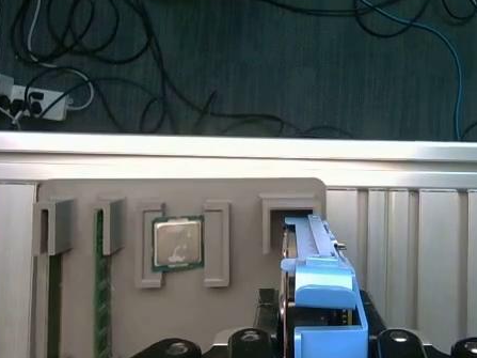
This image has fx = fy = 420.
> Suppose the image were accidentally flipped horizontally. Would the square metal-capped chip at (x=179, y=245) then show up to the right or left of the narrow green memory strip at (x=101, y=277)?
left
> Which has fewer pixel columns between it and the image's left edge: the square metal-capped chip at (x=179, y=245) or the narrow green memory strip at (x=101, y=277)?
the narrow green memory strip
